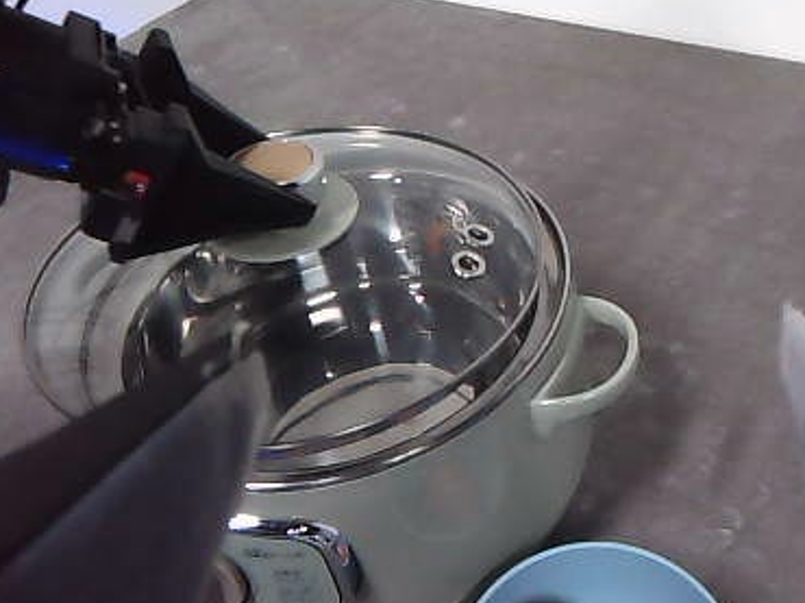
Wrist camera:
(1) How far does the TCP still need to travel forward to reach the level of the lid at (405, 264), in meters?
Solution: 0.379 meters
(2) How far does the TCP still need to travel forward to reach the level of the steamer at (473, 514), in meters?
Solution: 0.225 meters
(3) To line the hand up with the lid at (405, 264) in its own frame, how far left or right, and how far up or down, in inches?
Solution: 2.7 inches to the left and 7.1 inches down
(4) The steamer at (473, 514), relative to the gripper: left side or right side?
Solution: Left
